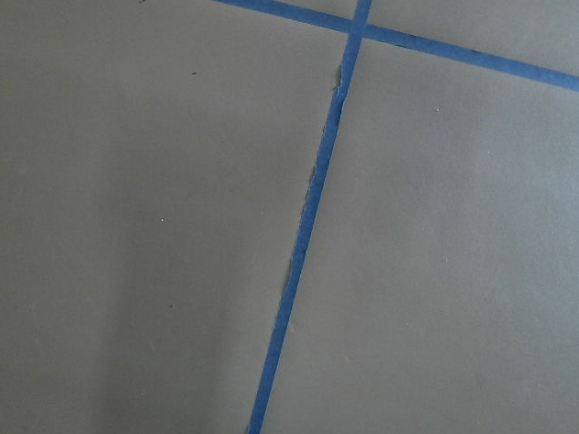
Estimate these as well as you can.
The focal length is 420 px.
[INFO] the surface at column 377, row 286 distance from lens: 32.4 centimetres
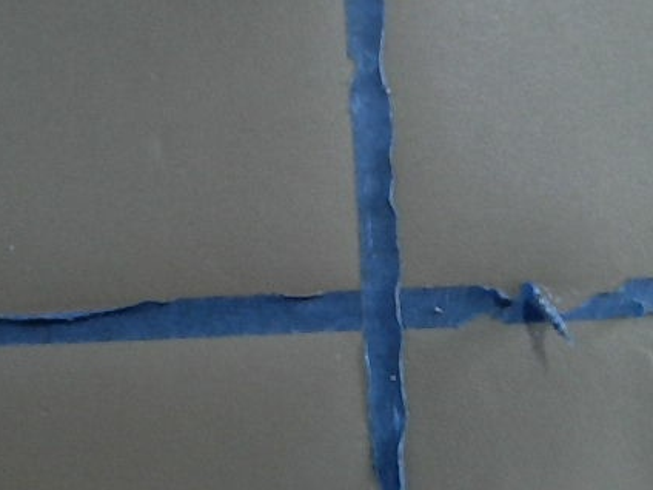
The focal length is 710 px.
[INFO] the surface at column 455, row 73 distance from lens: 17.8 centimetres
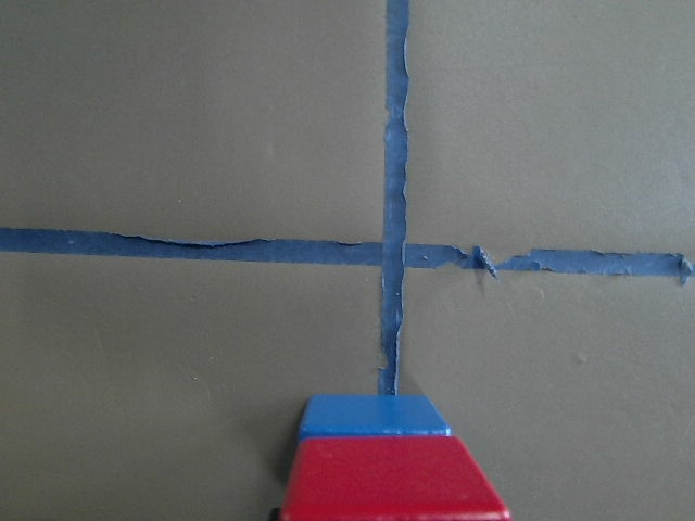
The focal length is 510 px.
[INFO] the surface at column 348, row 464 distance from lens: 13.5 centimetres
